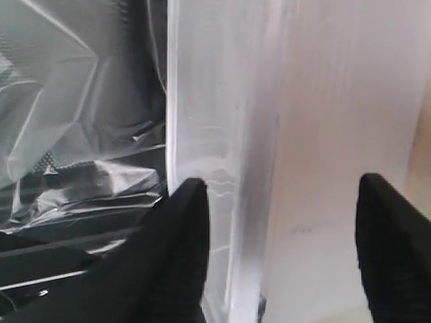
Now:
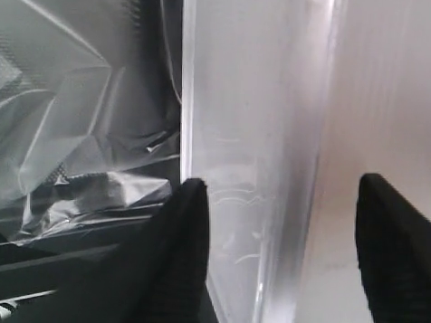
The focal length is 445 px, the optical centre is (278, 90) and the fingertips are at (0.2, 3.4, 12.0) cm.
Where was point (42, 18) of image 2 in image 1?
[33, 12]
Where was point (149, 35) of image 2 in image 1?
[136, 29]
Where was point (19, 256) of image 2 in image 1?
[9, 244]
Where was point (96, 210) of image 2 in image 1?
[84, 199]
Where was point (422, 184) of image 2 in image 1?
[381, 164]
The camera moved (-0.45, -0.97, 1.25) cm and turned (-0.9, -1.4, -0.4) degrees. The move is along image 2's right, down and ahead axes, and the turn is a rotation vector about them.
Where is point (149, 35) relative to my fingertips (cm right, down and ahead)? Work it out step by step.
Match in image 1: (136, 29)
Lens distortion: small
With the camera's turn undone = (136, 29) rotated by (0.9, 1.4, 0.4) degrees = (148, 21)
Parallax in y = 21 − 35 = -14 px
Pixels from centre = 21 − 90 = -69 px
Depth = (focal length × move down − pixels from centre × move ahead) / parallax = (445 × (-0.97) − (-69) × 1.25) / (-14) = (-431.65 − (-86.25)) / (-14) = -345.4 / (-14) = 24.7 cm
Right of the camera = (x − centre x) × depth / focal length = (149 − 278) × 24.7 / 445 = -7.2 cm
Down from the camera = (y − centre y) × depth / focal length = (35 − 90) × 24.7 / 445 = -3.1 cm
Offset = (right, down, depth) − fingertips = (-7.2, -3.1, 24.7) − (0.2, 3.4, 12.0) = (-7.4, -6.5, 12.7) cm
Between the fingers? no
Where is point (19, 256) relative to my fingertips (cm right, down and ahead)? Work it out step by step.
Match in image 1: (9, 244)
Lens distortion: small
With the camera's turn undone = (9, 244) rotated by (0.9, 1.4, 0.4) degrees = (24, 232)
Parallax in y = 232 − 256 = -24 px
Pixels from centre = 232 − 90 = 142 px
Depth = (focal length × move down − pixels from centre × move ahead) / parallax = (445 × (-0.97) − 142 × 1.25) / (-24) = (-431.65 − 177.5) / (-24) = -609.15 / (-24) = 25.4 cm
Right of the camera ≈ -14.6 cm
Down from the camera ≈ 9.4 cm
Offset = (right, down, depth) − fingertips = (-14.6, 9.4, 25.4) − (0.2, 3.4, 12.0) = (-14.8, 6.0, 13.4) cm
Between the fingers? no
